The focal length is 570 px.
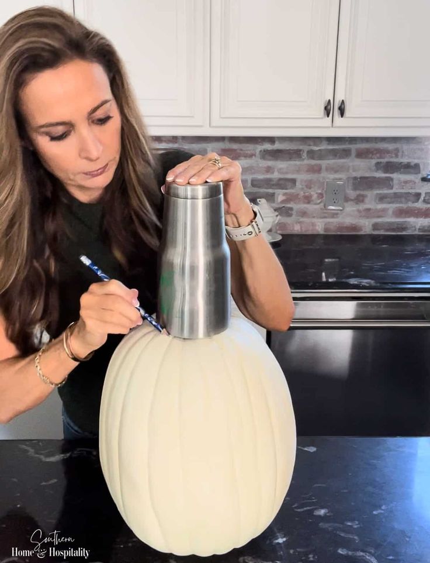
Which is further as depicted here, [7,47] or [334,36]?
[334,36]

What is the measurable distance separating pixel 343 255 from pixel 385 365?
1.52 ft

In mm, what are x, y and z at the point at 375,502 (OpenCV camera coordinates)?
(220, 302, 785)

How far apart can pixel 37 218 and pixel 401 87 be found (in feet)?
4.93

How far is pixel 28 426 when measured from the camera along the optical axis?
2098 mm

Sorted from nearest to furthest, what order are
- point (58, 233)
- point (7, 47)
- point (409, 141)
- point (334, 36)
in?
point (7, 47) < point (58, 233) < point (334, 36) < point (409, 141)

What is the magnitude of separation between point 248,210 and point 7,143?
0.42 m

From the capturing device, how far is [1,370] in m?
0.94

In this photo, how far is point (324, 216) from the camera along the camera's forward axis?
8.16 feet

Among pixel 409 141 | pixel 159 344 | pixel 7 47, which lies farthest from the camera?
pixel 409 141

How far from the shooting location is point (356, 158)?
2.41 m

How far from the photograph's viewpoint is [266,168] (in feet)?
7.94

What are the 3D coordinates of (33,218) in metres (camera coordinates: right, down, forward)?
(-0.33, -0.11, 1.05)

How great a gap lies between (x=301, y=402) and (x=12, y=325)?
1318 millimetres

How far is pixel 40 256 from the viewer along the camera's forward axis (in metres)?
1.06

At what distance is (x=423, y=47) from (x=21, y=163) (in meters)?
1.58

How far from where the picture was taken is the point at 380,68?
2012 mm

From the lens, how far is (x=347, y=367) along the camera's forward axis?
6.73ft

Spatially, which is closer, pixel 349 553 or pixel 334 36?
pixel 349 553

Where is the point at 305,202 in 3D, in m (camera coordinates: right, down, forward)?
(0.39, -0.34, 2.47)

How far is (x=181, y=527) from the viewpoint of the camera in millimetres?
665

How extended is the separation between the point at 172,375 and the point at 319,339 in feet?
4.71
